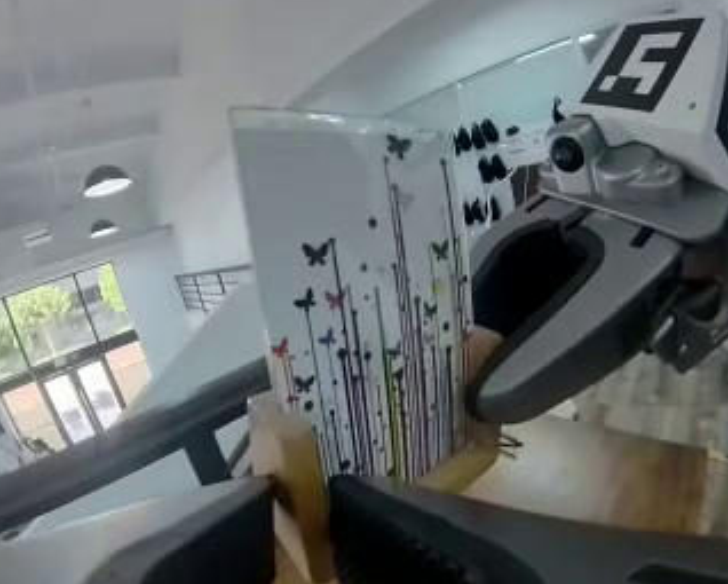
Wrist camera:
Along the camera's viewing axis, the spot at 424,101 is 381.0 centimetres out.
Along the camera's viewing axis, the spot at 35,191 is 365.8 centimetres out.
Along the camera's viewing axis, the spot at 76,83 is 255.2 centimetres out.
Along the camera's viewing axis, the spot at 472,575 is 5.5 centimetres out.
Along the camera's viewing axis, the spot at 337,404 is 10.1 centimetres out.
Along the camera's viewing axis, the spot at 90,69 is 250.9 centimetres out.
